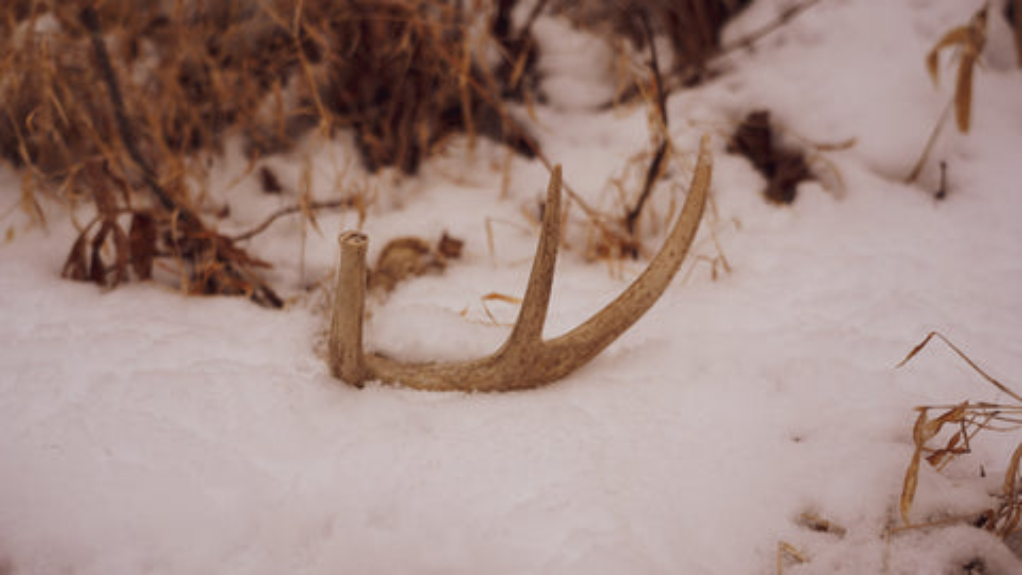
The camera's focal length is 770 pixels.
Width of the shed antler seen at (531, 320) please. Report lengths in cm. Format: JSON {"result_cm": 17.9}
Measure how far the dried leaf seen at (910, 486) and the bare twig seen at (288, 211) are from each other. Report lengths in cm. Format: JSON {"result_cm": 59.2}
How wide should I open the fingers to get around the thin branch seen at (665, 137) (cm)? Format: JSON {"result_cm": 0.7}
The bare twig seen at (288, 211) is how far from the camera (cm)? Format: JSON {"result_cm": 77.1}
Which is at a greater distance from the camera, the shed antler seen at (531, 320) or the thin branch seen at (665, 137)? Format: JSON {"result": "thin branch"}
